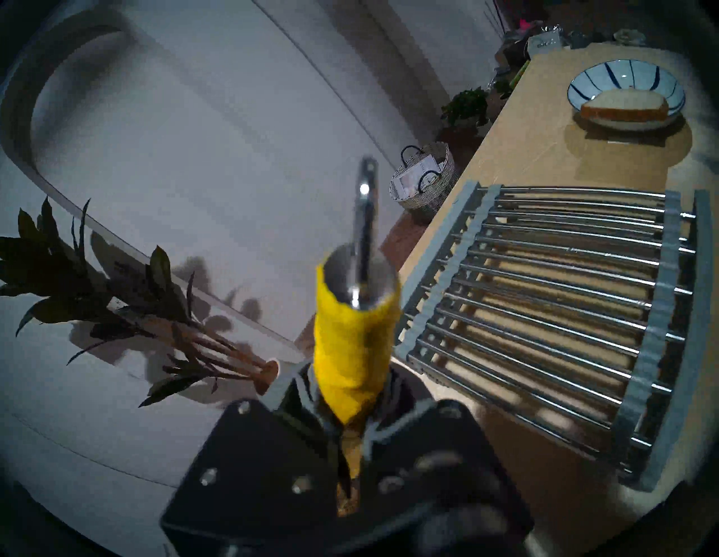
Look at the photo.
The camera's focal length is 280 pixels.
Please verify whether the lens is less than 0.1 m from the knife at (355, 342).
yes
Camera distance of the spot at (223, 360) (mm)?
1335 mm
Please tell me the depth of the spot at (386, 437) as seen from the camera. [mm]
68 mm
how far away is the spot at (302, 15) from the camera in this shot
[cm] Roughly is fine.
137 cm
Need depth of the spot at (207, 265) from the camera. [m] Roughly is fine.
1.43 m
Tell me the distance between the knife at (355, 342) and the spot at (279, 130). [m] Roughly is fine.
1.50 m
